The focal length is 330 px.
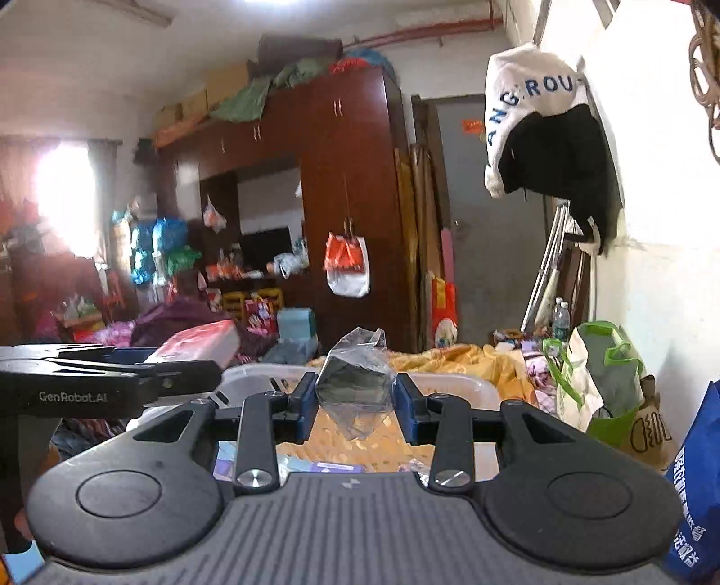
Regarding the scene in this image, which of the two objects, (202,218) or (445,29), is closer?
(445,29)

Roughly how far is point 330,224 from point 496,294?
55.69 inches

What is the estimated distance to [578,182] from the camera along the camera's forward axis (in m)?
0.929

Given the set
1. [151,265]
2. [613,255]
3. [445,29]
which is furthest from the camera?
[151,265]

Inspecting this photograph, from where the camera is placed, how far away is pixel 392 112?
2.292m

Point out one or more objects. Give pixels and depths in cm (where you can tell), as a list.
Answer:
- wardrobe [351, 203]: 244.5 cm
- tissue pack [198, 344]: 19.1 cm
- green-handled bag [603, 383]: 53.1 cm
- clear plastic bag [356, 387]
- blue bag [698, 495]

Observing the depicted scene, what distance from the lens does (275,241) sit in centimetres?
305.7

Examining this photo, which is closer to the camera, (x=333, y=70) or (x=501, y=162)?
(x=501, y=162)

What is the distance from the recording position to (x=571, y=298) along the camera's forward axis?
1327mm

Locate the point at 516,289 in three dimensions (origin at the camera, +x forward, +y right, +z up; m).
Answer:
(2.417, 1.256, 0.088)

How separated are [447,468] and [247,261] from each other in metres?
3.333

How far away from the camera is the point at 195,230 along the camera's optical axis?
10.116 feet

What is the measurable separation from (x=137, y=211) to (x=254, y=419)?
12.747ft

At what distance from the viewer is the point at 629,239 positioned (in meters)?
0.821

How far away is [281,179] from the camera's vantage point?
3.107 meters

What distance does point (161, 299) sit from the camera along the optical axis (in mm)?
2816

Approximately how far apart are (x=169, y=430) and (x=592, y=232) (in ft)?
4.382

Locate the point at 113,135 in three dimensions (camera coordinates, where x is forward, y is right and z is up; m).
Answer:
(2.812, -2.855, 1.948)
